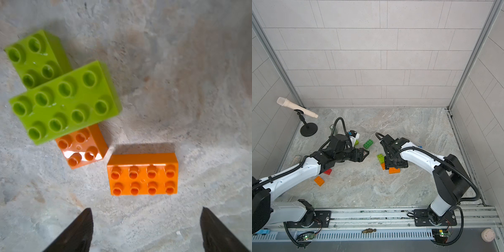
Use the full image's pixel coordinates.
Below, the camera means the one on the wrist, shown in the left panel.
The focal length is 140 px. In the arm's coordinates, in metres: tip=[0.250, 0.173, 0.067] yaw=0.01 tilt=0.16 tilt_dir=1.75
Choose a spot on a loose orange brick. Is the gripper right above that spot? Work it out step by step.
Loose orange brick: at (143, 174)
Spot straight below the gripper: (147, 179)
Error right in the picture ≈ -0.004 m
Error up in the picture ≈ 0.004 m
Picture right, in the arm's axes = (cos(yaw), sin(yaw)) = (cos(0.01), sin(0.01)) = (1.000, 0.010)
Picture up, in the arm's axes = (-sin(yaw), cos(yaw)) = (-0.010, 1.000)
Move = error right * picture right + error up * picture up = -0.004 * (1.000, 0.010) + 0.004 * (-0.010, 1.000) = (-0.004, 0.004) m
Goal = tip + move = (0.250, 0.173) + (-0.004, 0.004) = (0.246, 0.177) m
Distance to move = sqrt((-0.004)^2 + 0.004^2) = 0.006 m
Lined up (within 0.02 m)? 0.006 < 0.02, so yes
